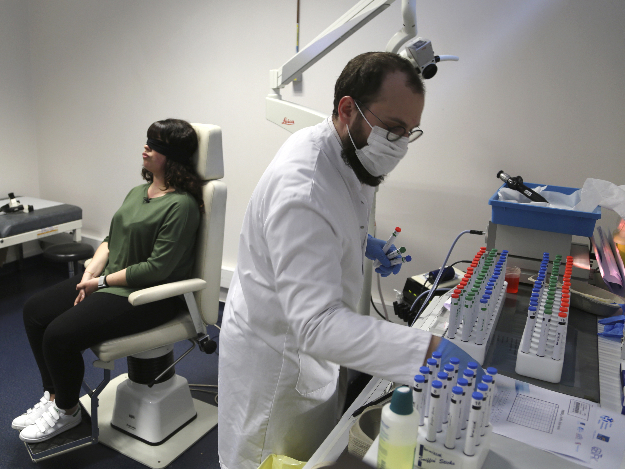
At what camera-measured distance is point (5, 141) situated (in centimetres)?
347

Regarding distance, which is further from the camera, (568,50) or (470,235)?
(470,235)

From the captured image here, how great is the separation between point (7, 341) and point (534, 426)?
274 centimetres

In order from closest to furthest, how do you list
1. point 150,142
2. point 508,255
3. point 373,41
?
point 508,255
point 150,142
point 373,41

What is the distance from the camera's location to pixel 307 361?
1.07 meters

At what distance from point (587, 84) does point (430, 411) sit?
188cm

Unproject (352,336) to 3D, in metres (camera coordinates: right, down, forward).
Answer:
(0.07, 0.17, 0.79)

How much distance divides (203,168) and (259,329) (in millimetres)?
1018

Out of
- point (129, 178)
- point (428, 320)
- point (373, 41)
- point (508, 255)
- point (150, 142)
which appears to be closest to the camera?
point (428, 320)

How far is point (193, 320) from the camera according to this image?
184cm

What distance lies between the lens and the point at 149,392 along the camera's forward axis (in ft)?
6.16

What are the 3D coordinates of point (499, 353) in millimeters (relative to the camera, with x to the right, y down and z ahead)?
(432, 276, 1068)

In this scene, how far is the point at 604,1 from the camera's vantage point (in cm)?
190

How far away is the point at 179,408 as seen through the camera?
76.5 inches

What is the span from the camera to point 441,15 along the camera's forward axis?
2.21m

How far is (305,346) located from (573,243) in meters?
1.32

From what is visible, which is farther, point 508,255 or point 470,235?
point 470,235

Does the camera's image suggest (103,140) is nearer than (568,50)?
No

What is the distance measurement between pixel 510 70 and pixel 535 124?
0.27 meters

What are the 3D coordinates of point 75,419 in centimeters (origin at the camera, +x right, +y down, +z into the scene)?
(-91, 71, 179)

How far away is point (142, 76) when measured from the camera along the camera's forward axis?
3097 millimetres

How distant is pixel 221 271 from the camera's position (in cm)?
263

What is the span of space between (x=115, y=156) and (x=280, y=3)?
5.34 ft
